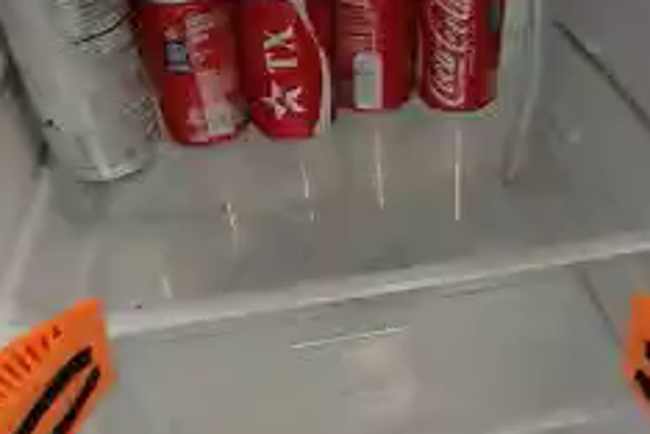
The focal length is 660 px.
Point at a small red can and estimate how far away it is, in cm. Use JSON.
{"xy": [281, 9], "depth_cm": 37.6}
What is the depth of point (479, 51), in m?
0.423
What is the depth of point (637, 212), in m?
0.458
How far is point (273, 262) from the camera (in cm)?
55.8
